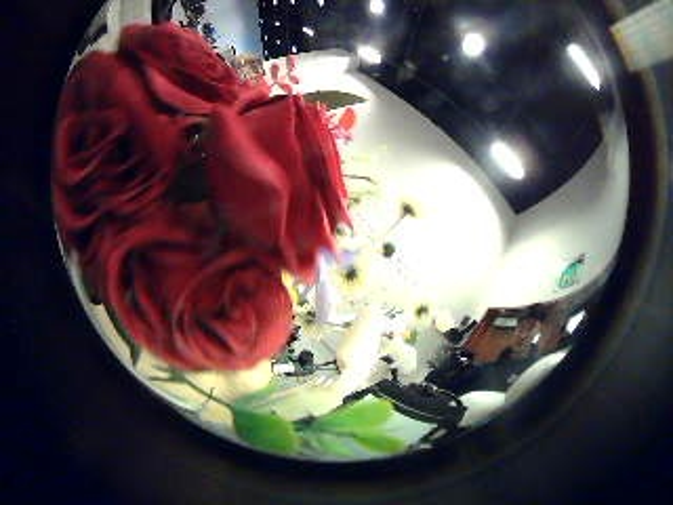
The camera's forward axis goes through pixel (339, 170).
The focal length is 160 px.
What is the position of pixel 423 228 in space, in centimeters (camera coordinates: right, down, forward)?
(80.0, 54.5, 134.5)

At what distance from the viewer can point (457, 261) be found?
115.8cm

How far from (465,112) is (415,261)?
242.5cm

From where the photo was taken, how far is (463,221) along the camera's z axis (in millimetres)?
1391

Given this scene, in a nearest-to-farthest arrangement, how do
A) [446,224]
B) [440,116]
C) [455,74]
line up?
[446,224] → [455,74] → [440,116]

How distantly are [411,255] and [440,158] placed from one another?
4.347ft

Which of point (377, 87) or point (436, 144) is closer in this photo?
point (436, 144)

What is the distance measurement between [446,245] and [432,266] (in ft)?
0.885

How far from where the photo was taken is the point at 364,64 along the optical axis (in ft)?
10.985

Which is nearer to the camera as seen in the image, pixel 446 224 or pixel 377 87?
pixel 446 224

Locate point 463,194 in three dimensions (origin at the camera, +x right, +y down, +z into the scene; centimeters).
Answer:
(148.9, 28.6, 158.2)

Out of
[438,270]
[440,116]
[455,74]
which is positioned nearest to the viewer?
[438,270]

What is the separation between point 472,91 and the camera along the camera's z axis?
1838 mm

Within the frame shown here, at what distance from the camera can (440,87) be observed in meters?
2.306

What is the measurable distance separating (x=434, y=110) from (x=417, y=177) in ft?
5.801

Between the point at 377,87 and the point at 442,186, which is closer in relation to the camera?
the point at 442,186

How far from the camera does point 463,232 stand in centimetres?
132.6

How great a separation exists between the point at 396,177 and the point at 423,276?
100.3cm

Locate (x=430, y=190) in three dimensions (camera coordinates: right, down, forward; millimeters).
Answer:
(996, 216, 1592)

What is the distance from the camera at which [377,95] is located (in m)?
2.621

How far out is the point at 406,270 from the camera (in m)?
1.131

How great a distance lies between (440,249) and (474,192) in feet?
3.131

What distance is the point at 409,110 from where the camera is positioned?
96.60 inches
